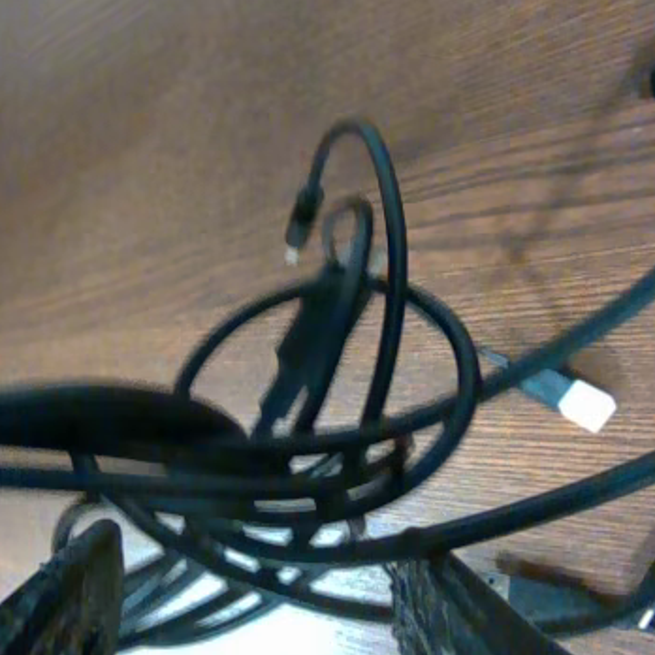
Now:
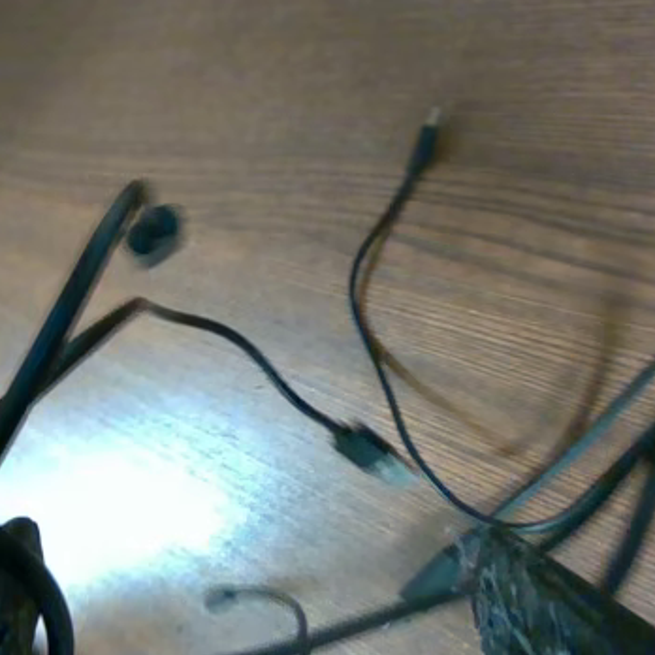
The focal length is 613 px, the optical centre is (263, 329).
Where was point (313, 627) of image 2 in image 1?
out of view
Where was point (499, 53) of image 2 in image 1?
[429, 34]
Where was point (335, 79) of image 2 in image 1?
[278, 122]
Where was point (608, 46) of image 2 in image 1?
out of view
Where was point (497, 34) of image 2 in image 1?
[420, 18]
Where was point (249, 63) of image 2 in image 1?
[188, 140]
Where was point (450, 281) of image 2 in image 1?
[470, 270]
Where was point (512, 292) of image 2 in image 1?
[540, 256]
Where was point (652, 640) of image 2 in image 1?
on the gripper
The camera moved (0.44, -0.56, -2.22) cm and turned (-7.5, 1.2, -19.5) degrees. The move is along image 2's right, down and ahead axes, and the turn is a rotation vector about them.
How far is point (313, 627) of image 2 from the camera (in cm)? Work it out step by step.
Same point in image 1: out of view, so can't triangulate
Depth ≈ 27.8 cm
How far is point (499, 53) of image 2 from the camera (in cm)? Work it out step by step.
Same point in image 1: (429, 34)
Lens distortion: small
Without the rotation = (429, 34) rotated by (7.5, -1.2, 19.5) degrees = (534, 10)
Parallax in y = 10 - 53 = -43 px
Pixels from centre = 10 - 329 = -319 px
Depth = (focal length · move down - pixels from centre · move ahead) / parallax = (613 · (-0.56) - (-319) · (-2.22)) / (-43) = (-343.28 - 708.18) / (-43) = -1051.46 / (-43) = 24.5 cm
